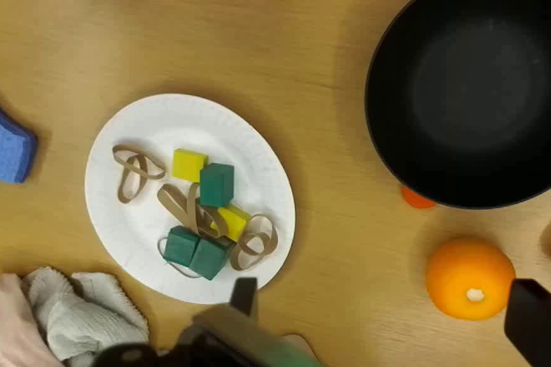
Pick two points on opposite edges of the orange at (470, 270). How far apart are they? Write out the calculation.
Actual size ≈ 7.3 cm
Opposite edges: (458, 318), (478, 240)
Size in the image = √((478 - 458)² + (318 - 240)²) = 81 px
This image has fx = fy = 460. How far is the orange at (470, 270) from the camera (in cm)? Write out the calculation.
Depth = focal length · actual size / size in the image = 460 · 7.3 / 81 = 41.5 cm
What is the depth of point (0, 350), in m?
0.536
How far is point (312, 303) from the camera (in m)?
0.521
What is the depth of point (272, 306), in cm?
53.5
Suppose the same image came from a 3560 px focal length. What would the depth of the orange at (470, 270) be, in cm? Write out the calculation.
Depth = focal length · actual size / size in the image = 3560 · 7.3 / 81 = 320.8 cm
